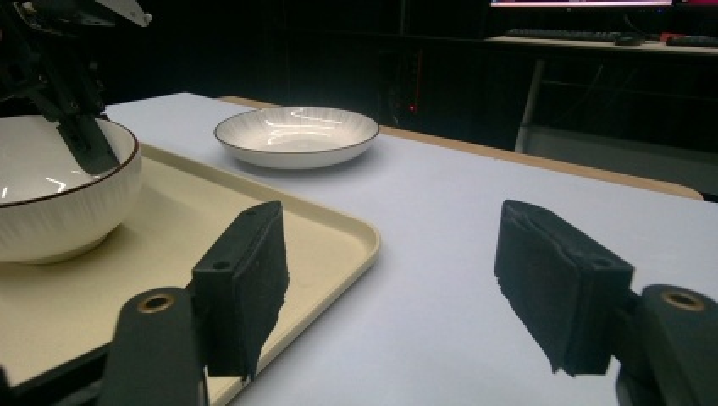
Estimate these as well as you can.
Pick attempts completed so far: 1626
**Question:** Checking: how far is the tray at (322, 229) from my camera right now?
**Answer:** 10.8 inches

**Question:** What is the distance between the camera and the spot at (437, 229)?
**Answer:** 11.2 inches

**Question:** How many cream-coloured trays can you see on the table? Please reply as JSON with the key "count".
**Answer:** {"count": 1}

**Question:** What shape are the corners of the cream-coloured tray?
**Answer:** The tray's visible corner is rounded.

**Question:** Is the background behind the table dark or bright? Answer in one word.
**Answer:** Dark

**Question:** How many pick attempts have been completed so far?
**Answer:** 1626 pick attempts

**Question:** closer to camera: the spot at (241, 252) or the spot at (390, 17)?
**Answer:** the spot at (241, 252)

